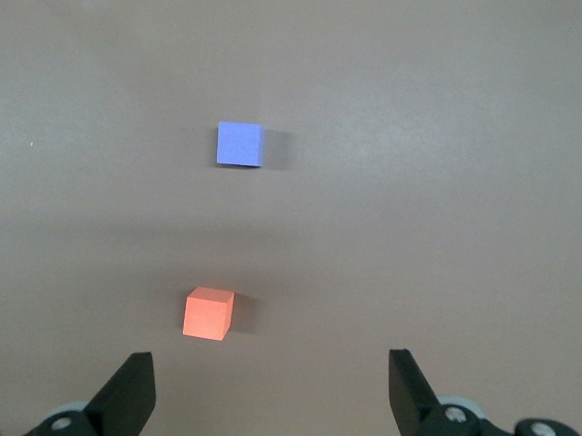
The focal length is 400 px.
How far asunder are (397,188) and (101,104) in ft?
1.610

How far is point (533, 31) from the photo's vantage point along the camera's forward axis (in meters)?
0.587

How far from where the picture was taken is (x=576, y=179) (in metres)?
0.610

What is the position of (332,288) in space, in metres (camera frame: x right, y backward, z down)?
(0.068, -0.656, 0.116)

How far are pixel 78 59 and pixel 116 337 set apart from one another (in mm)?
462

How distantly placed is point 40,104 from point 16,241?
0.763 ft

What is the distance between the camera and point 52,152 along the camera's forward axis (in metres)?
0.655

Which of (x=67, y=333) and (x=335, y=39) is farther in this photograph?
(x=67, y=333)

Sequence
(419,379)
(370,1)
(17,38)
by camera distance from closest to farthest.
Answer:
(419,379) → (370,1) → (17,38)

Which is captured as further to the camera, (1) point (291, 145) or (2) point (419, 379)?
(1) point (291, 145)

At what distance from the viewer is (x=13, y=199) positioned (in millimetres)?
669

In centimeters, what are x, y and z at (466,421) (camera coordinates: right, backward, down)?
(4.5, -10.1, 5.2)

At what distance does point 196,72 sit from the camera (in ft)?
2.051

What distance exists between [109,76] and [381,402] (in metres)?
0.698

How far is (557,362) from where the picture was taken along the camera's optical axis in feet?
2.127

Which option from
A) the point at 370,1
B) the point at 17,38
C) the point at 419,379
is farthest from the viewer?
the point at 17,38

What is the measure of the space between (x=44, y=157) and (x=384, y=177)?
0.552 metres

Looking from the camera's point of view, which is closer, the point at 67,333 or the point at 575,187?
the point at 575,187

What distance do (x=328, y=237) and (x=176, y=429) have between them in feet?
1.419

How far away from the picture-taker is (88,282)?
680 millimetres

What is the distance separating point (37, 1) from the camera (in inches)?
24.68

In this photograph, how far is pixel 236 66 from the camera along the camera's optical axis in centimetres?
62.0

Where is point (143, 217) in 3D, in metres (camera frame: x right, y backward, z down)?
(-0.242, -0.660, -0.001)
